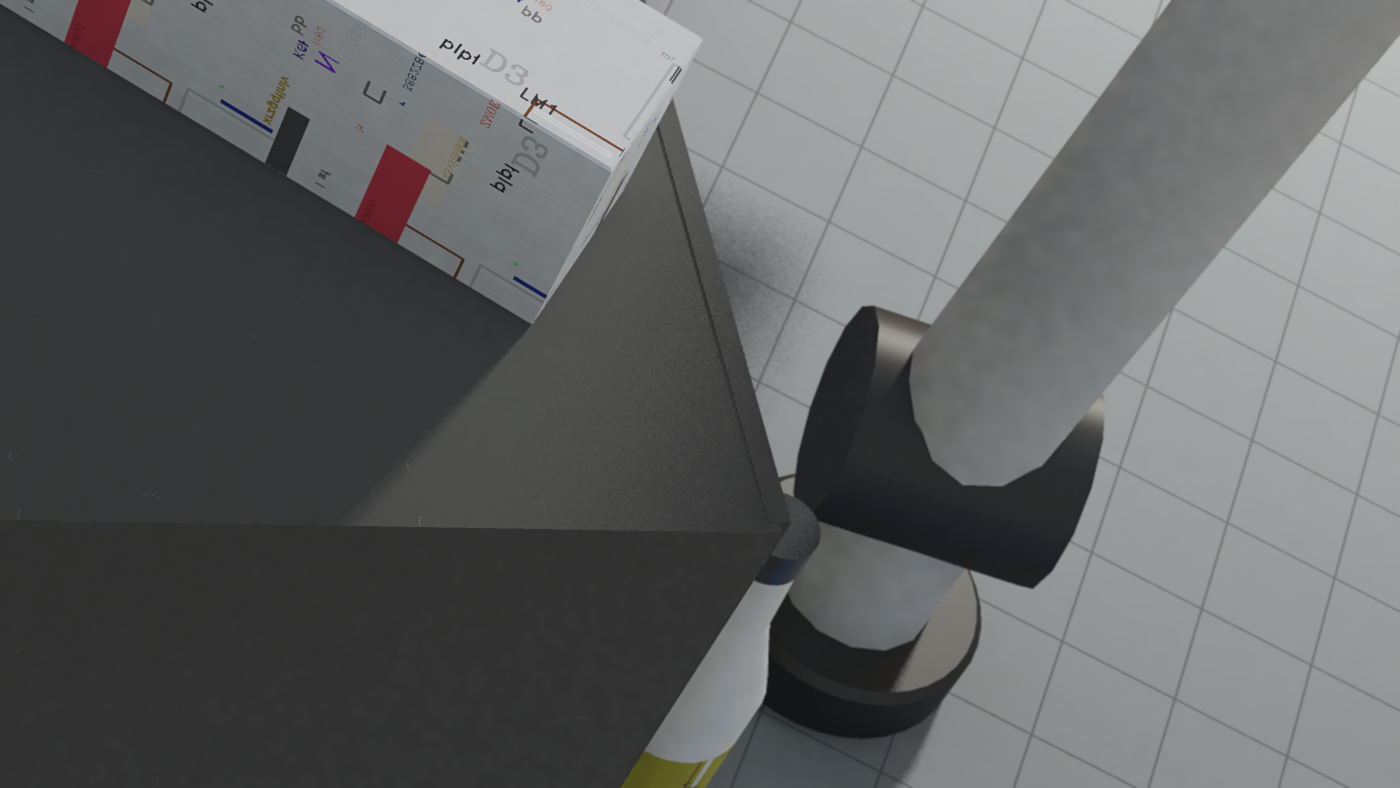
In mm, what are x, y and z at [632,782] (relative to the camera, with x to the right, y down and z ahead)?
(-26, 149, 1448)

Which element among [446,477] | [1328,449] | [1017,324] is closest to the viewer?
[446,477]

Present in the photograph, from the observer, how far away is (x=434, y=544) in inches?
42.44

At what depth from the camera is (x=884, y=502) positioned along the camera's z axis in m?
1.516

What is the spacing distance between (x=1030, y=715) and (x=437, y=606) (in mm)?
605

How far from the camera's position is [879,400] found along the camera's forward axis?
1503 millimetres

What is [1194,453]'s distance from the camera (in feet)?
5.895

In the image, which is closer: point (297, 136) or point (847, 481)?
point (297, 136)

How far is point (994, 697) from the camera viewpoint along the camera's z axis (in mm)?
1662

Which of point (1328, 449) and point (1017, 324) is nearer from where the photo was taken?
point (1017, 324)

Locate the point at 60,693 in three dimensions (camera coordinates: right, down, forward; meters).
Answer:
(-0.186, 0.087, 1.099)

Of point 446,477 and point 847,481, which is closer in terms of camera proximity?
point 446,477

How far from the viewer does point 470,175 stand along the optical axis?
1099mm

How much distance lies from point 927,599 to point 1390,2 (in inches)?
16.54

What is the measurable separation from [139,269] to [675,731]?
1.307ft

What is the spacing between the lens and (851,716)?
1601 millimetres

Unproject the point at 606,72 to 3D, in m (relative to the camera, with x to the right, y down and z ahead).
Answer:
(-0.027, -0.093, 1.098)

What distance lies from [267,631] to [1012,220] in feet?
1.440

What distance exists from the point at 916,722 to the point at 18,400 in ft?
2.173

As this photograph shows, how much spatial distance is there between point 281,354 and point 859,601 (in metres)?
0.538

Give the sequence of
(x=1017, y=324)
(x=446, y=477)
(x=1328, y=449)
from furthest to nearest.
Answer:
(x=1328, y=449), (x=1017, y=324), (x=446, y=477)

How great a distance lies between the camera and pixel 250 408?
1073mm

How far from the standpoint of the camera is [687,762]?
143.6 cm
